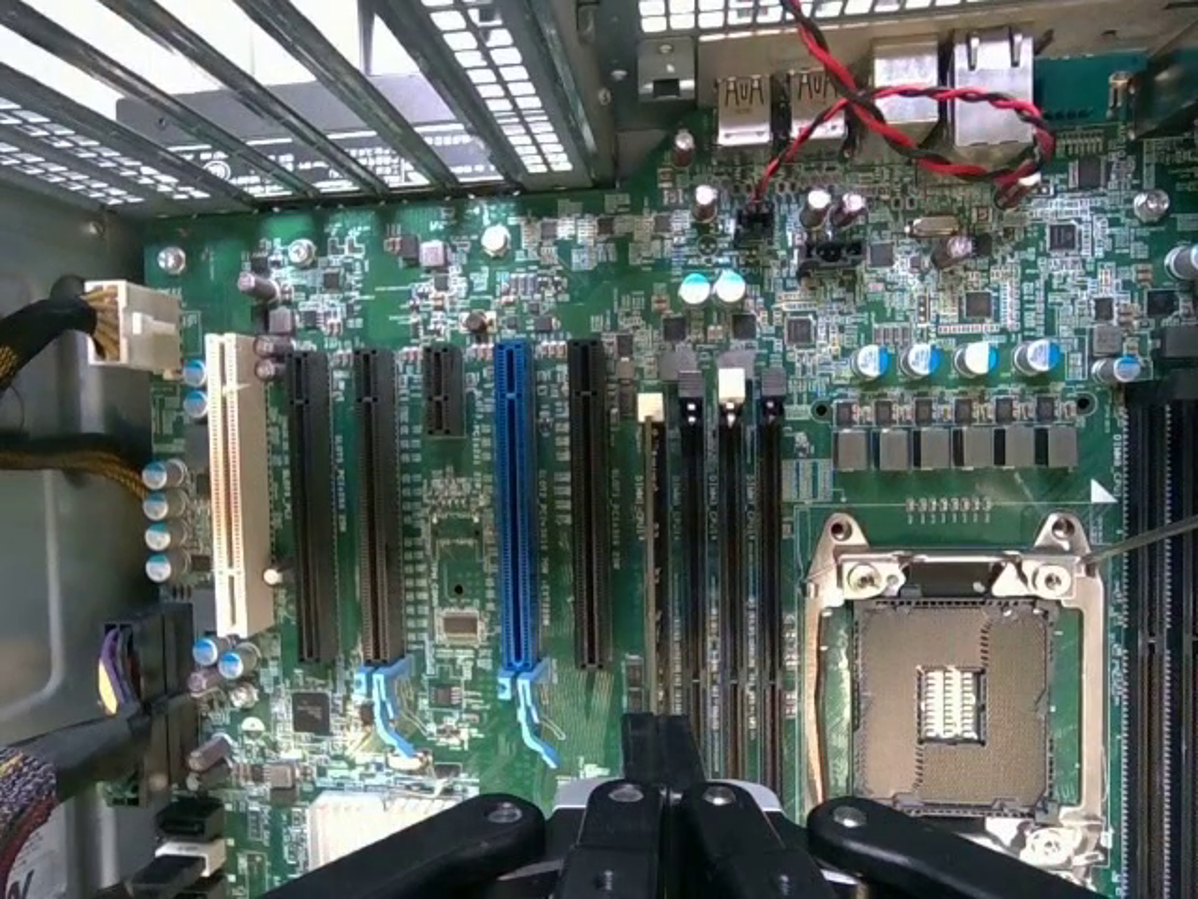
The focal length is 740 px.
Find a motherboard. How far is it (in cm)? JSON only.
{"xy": [543, 467], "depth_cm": 21.0}
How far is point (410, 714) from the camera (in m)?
0.22
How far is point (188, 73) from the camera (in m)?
0.14
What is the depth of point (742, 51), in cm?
16.9
